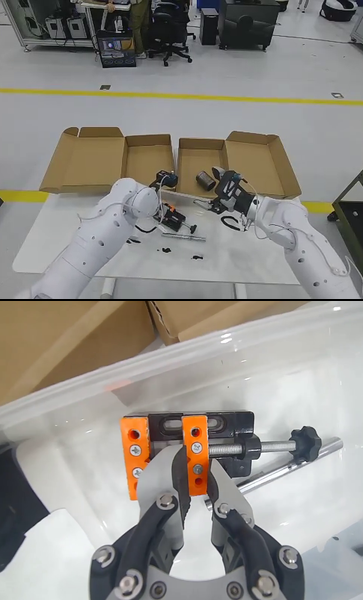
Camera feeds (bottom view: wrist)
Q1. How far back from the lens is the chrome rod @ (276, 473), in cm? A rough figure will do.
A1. Looks like 17 centimeters.

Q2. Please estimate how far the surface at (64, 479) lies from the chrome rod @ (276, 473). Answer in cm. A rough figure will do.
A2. ~20 centimeters

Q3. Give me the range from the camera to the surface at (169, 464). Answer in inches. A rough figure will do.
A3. The surface at (169, 464) sits about 4 inches away.

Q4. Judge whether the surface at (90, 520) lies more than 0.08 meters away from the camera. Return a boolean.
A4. True

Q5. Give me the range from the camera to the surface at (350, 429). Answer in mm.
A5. That's 173 millimeters.

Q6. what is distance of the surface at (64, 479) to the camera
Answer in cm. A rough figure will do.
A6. The camera is 18 centimeters from the surface at (64, 479).

